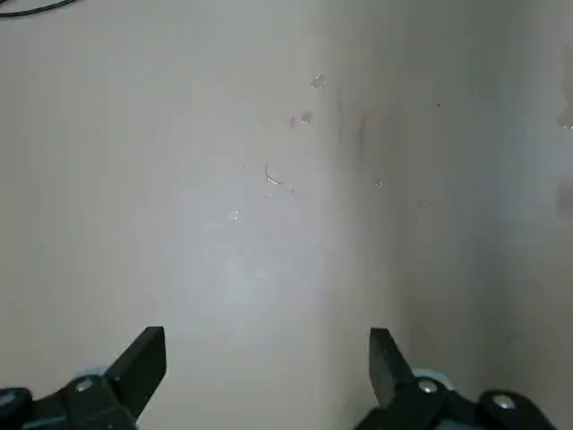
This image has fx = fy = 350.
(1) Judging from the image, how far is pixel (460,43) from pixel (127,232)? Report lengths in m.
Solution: 0.580 m
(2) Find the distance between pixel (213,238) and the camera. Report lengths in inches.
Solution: 22.2 in
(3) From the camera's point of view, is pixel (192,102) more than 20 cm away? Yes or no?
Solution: Yes
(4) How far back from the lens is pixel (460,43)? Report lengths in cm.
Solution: 48.4 cm
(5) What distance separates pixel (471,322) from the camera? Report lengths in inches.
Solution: 22.2 in
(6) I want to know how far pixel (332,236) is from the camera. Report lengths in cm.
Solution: 55.0 cm
